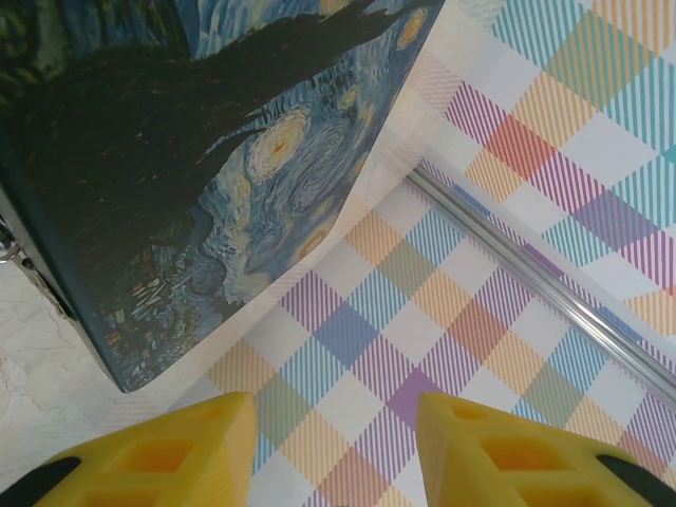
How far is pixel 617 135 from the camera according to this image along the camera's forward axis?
520 mm

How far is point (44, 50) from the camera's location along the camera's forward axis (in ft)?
0.157

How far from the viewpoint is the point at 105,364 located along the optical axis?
0.420 ft

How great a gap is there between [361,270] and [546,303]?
0.373 meters

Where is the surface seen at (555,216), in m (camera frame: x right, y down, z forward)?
(0.375, -0.065, 0.692)

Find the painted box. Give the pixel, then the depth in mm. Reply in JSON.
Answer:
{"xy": [211, 158], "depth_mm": 91}

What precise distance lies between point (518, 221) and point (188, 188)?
0.770 m

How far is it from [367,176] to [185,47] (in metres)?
0.505

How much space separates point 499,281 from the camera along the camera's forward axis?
2.691 ft

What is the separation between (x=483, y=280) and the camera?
81.8 cm

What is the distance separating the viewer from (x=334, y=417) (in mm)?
708

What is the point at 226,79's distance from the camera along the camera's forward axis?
0.076m

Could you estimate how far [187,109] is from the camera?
0.074 m

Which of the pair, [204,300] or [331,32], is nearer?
[331,32]

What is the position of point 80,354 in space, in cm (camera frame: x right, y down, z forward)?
(-16.9, 6.7, 27.7)

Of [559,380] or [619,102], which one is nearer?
[619,102]

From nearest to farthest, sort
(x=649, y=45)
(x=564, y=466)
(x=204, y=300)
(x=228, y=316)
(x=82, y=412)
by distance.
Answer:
(x=564, y=466) → (x=204, y=300) → (x=228, y=316) → (x=82, y=412) → (x=649, y=45)

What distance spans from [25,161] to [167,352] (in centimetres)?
12.1
